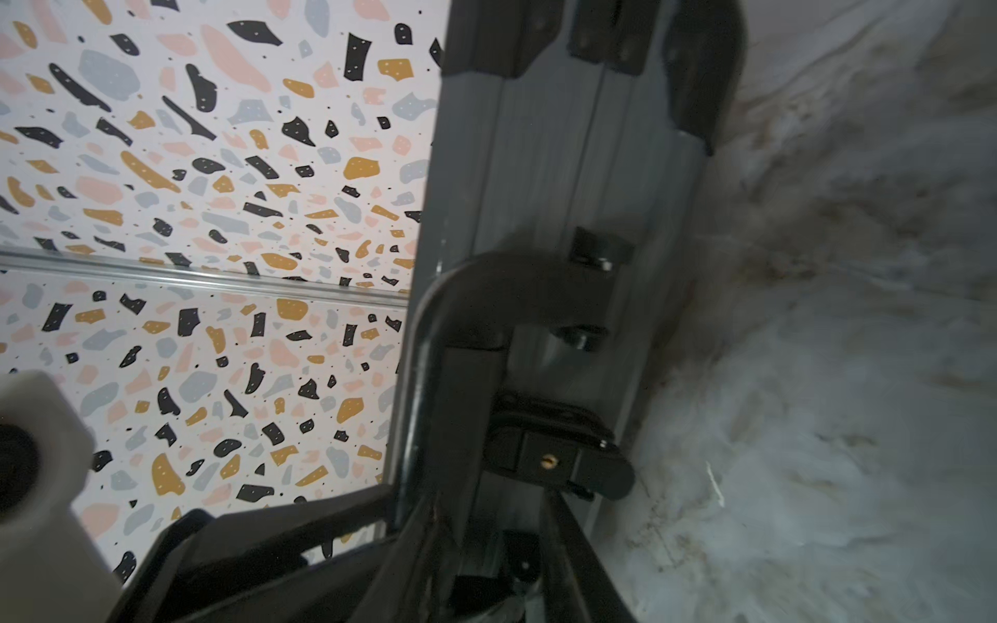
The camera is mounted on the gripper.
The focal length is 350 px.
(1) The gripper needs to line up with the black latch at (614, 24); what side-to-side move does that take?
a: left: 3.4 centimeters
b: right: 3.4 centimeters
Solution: b
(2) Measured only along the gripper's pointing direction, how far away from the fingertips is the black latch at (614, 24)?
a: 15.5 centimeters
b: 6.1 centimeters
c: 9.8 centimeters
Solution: b
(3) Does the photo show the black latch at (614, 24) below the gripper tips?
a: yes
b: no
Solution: b
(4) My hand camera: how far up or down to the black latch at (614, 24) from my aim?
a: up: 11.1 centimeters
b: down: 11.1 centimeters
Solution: a
